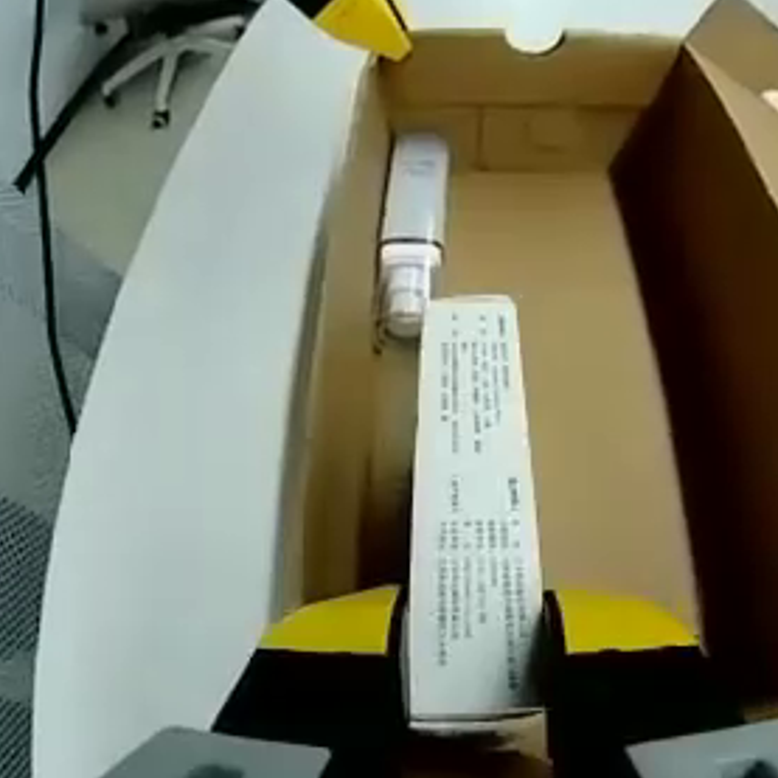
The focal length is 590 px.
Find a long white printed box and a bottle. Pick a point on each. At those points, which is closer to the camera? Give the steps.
Long white printed box: at (478, 574), depth ~ 11.3 cm
Bottle: at (422, 158), depth ~ 28.6 cm
Comparison: 11.3 < 28.6
Closer to the camera: long white printed box
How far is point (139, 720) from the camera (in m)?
0.163
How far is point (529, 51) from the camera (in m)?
0.262
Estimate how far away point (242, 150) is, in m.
0.341
